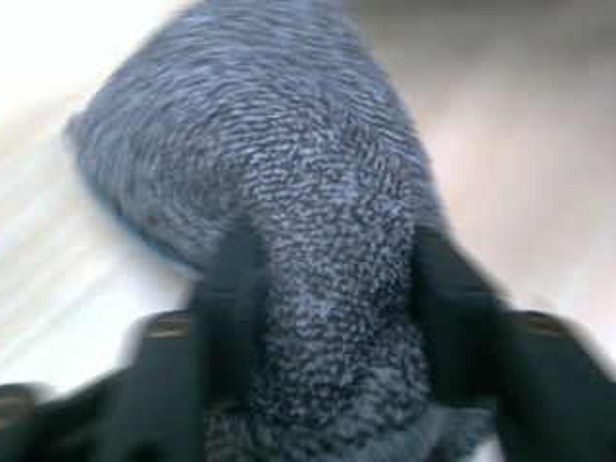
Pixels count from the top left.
how far is it the point at (131,124) to the cloth at (305,174)
Give it in mm. No need to be exact.
45 millimeters.

Which has the lower depth value, the point at (183,181) or the point at (576,347)?
The point at (576,347).

Is the point at (333,25) located more distant from the camera compared to the point at (370,289)? Reply YES or NO.
YES.

camera to the cloth at (305,174) distance pls
Give it in mm. No need to be exact.
93 millimeters.

What is the distance between the camera and the point at (131,124) (mm)? No need to be exact.
100 millimeters.

Looking at this photo, would you say the point at (518,291) is nearer to the camera than the point at (106,102)? Reply YES or NO.
NO.

Find the real distance, not the image one, between the point at (183,181) and the point at (518,291). Give it in mm. No need to be exact.
117 millimeters.

